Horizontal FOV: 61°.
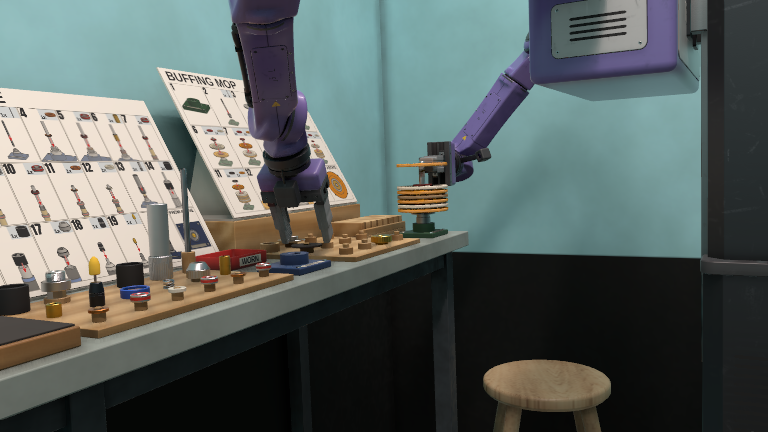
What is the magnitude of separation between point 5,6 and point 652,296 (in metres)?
1.549

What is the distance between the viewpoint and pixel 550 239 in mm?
1819

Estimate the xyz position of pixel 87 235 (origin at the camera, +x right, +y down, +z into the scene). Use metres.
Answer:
(-0.392, 0.026, 0.868)

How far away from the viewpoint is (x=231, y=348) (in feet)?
2.463

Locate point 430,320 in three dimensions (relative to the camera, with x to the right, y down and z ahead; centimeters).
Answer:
(14.2, 31.9, 200.3)

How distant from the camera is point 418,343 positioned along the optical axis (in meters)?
2.028

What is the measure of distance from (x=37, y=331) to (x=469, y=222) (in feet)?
4.902

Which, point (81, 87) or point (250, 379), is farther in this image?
point (250, 379)

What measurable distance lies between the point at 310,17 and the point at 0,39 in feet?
2.756

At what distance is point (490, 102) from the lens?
1.468 m

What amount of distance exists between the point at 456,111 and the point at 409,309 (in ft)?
2.034

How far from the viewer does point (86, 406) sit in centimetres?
57.0

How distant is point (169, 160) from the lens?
107.5 centimetres

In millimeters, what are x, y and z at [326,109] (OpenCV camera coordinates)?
(-150, -279, 1718)

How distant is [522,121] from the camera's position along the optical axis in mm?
1826

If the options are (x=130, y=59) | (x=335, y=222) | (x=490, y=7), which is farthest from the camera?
(x=490, y=7)

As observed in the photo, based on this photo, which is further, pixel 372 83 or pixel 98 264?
pixel 372 83

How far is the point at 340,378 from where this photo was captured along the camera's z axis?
178.2 centimetres

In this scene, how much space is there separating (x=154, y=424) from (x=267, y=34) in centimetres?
79.4

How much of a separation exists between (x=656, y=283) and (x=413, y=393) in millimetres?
801

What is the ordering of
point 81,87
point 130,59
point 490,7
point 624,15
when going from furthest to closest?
point 490,7, point 130,59, point 81,87, point 624,15

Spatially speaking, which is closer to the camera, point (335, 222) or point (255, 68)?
point (255, 68)

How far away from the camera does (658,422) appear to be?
5.684 feet
